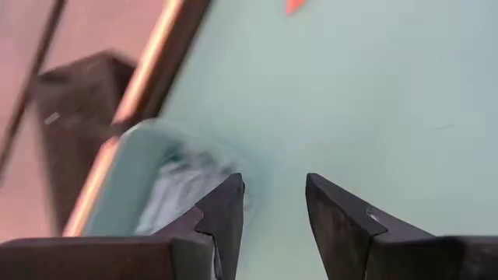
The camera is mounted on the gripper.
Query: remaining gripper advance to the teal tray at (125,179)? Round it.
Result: Roughly 7 centimeters ahead of the tips.
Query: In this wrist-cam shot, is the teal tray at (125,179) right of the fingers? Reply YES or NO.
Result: NO
